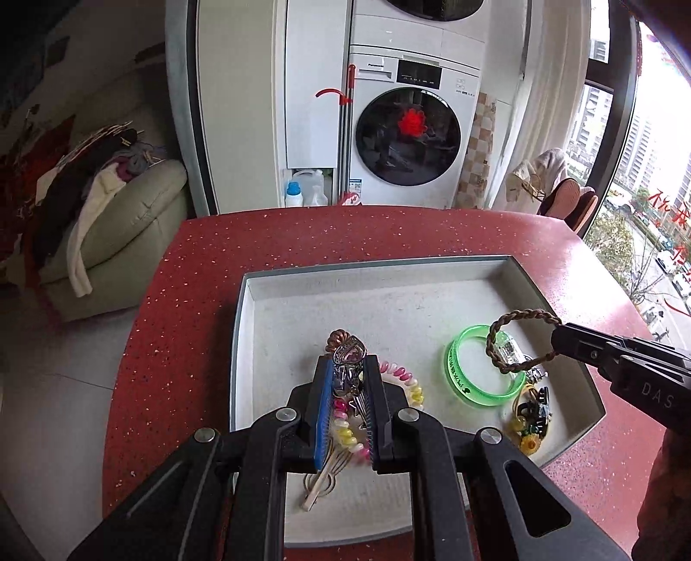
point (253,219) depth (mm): 353
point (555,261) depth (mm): 334
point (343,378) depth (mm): 125
